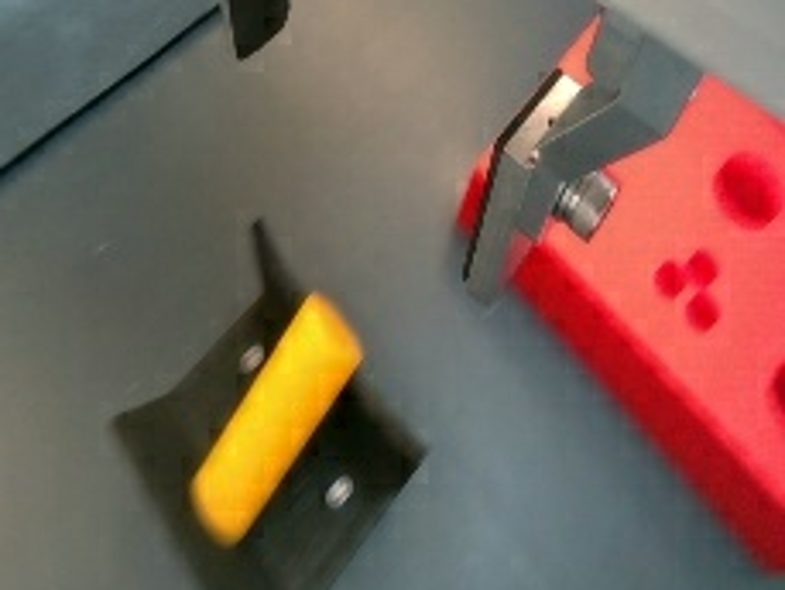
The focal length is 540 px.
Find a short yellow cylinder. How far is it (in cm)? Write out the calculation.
Location: (317, 355)
Edges: (245, 402), (302, 440)
Span in the image = √((302 − 245)² + (440 − 402)²) = 69 px
Real span ≈ 3.2 cm
Depth = focal length × real span / span in the image = 540 × 3.2 / 69 = 25.0 cm
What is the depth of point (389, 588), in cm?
28.5
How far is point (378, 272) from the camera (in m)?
0.347
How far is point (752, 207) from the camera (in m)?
0.334
